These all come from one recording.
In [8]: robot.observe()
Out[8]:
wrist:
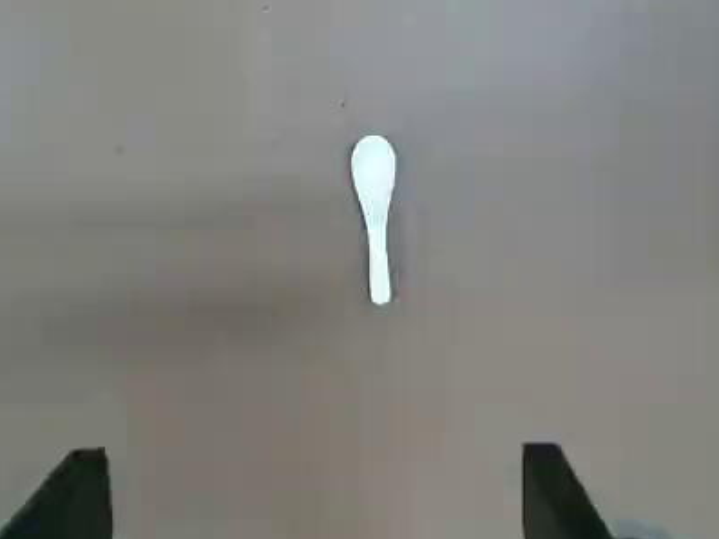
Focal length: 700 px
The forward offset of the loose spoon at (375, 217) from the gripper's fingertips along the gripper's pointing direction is 440 mm.
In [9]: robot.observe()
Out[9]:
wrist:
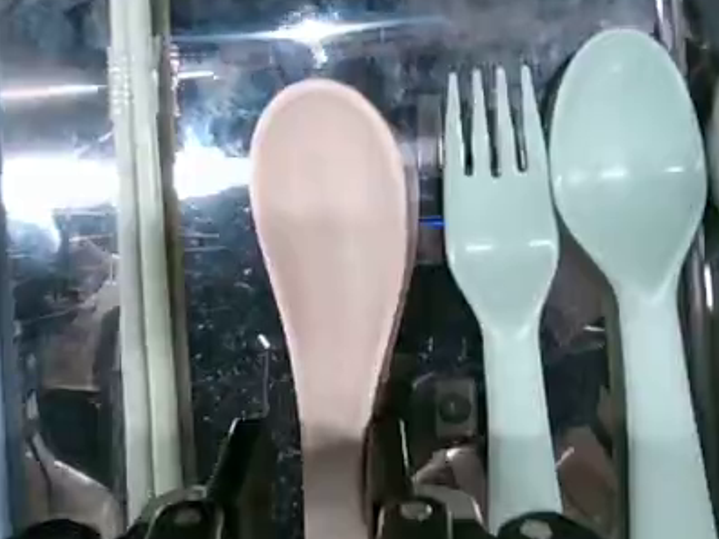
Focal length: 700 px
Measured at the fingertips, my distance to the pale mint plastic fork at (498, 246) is 60 mm.
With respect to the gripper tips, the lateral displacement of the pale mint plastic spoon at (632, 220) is 67 mm to the right.
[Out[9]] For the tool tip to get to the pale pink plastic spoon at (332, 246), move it 3 mm to the right, 46 mm up and 2 mm back.
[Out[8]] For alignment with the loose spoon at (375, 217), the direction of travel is right.
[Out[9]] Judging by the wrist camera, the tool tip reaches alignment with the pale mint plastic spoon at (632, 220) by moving up.
